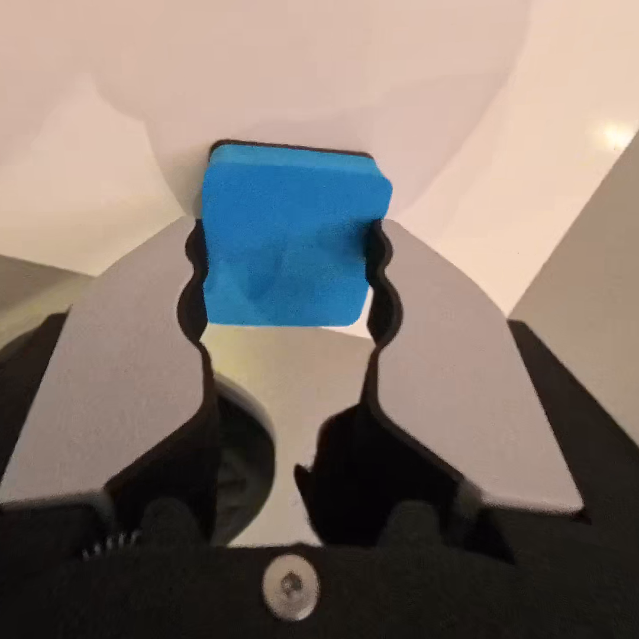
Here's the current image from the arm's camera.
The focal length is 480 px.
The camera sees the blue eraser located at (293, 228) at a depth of 5.0 inches.
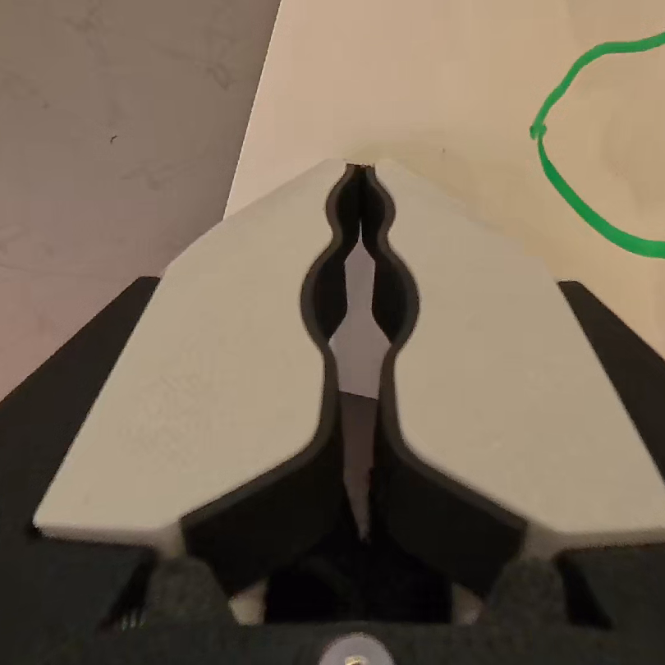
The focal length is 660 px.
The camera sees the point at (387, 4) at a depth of 5.2 inches.
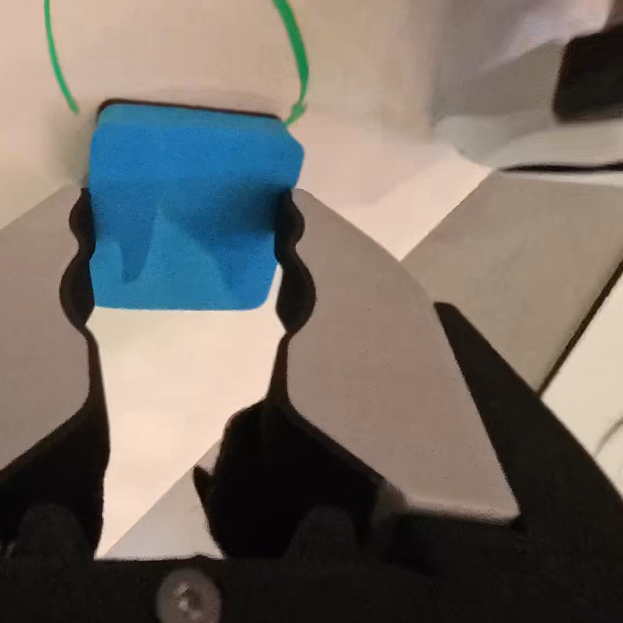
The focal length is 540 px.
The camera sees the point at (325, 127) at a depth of 5.8 inches.
